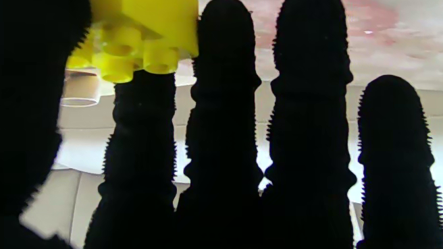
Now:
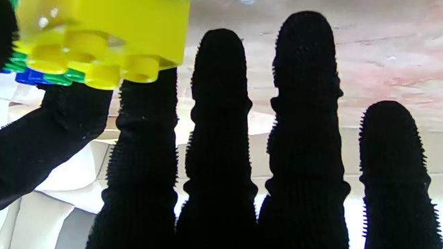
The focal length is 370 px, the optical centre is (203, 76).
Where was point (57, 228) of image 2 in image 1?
out of view
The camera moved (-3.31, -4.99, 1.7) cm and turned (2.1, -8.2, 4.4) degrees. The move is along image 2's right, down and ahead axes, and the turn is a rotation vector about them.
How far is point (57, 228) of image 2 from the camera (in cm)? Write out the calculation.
Same point in image 1: out of view, so can't triangulate
Depth ≈ 69.2 cm
